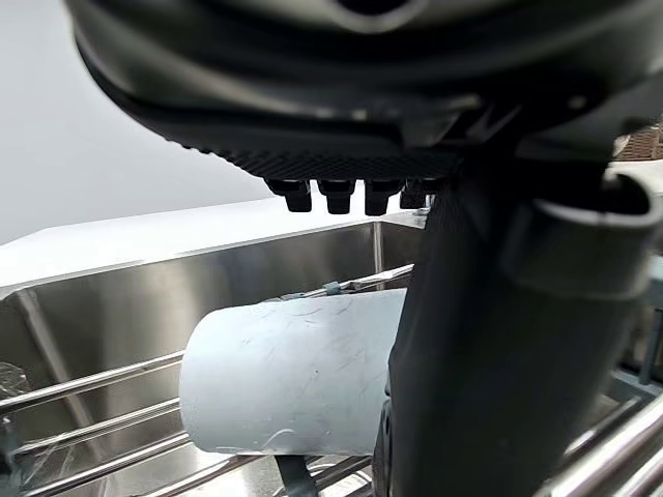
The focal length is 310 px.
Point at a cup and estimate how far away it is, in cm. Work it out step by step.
Pixel: (291, 384)
Edges: (290, 455), (292, 301)
Size in pixels = sqrt((292 - 290)**2 + (455 - 301)**2) = 154 px
Real size ~ 6.4 cm
Distance from the camera = focal length * real size / size in pixels = 310 * 6.4 / 154 = 12.9 cm
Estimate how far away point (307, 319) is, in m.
0.14
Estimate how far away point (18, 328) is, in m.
0.28
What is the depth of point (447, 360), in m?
0.06
